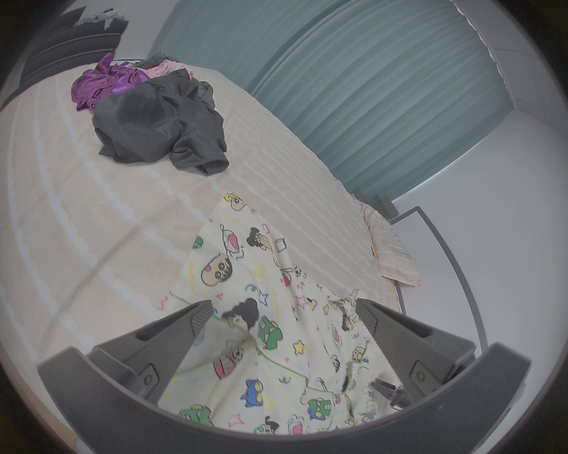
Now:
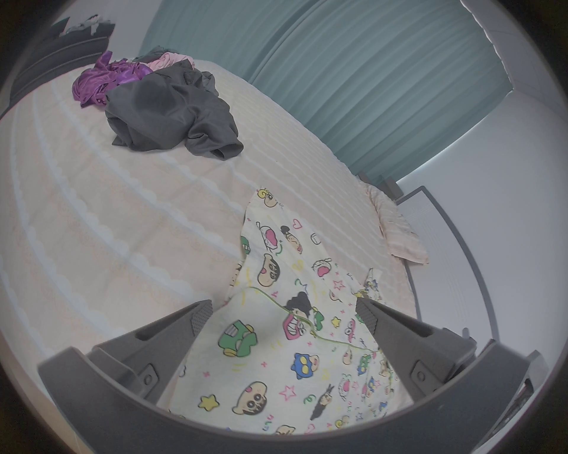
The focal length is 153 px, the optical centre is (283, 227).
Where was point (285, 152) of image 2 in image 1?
[277, 168]
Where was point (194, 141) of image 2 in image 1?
[178, 155]
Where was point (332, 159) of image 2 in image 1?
[327, 177]
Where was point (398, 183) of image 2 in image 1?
[393, 202]
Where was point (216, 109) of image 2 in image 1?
[205, 123]
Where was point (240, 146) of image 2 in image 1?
[225, 163]
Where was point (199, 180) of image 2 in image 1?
[178, 197]
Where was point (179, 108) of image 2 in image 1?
[166, 120]
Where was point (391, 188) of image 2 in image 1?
[386, 208]
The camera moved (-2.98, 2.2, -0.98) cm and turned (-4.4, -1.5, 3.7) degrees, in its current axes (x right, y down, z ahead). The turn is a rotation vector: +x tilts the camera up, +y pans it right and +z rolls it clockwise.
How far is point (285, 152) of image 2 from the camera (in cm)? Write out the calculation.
Same point in image 1: (277, 168)
Lens distortion: small
Without the rotation = (277, 168) rotated by (4.4, 1.5, -3.7) degrees = (277, 155)
Shift in x = 277 - 285 = -8 px, too small to triangulate
Estimated depth: about 49.6 cm
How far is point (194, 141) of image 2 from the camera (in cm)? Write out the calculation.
Same point in image 1: (178, 155)
Lens distortion: too large to triangulate
Estimated depth: about 23.7 cm
